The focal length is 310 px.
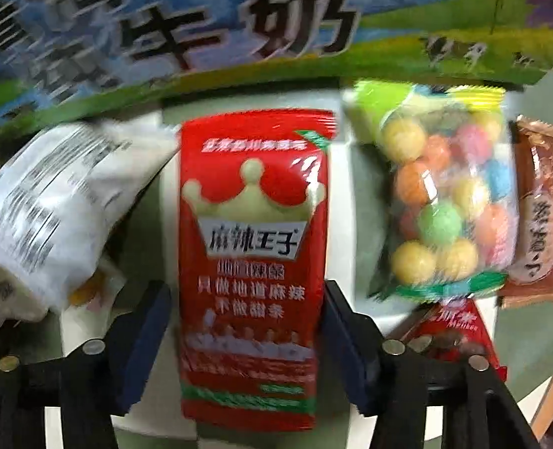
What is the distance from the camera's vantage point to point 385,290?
4.46 inches

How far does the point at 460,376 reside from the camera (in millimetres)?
68

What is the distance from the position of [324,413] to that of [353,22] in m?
0.156

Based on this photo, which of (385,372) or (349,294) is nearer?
(385,372)

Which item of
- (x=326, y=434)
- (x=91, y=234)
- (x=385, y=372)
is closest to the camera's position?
(x=385, y=372)

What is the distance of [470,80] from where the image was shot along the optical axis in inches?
4.63

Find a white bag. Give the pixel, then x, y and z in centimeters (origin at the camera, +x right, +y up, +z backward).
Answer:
(45, 213), at (-8.1, 0.3, -8.6)

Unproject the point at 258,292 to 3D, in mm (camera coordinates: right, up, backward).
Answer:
(-6, -24, -106)

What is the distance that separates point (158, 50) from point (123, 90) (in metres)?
0.030

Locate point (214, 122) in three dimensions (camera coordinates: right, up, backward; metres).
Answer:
(-0.022, 0.037, -0.106)

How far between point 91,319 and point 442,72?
0.203 m

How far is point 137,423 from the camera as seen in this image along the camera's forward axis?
0.129 meters

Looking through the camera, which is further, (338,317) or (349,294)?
(349,294)

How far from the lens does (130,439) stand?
0.422 ft

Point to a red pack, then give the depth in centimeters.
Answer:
(252,268), 10.6 centimeters

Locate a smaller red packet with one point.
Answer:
(454, 333)

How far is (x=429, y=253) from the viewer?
0.105m

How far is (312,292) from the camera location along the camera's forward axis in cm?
10.3

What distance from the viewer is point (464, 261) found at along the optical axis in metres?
0.101

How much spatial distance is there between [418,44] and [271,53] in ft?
0.196
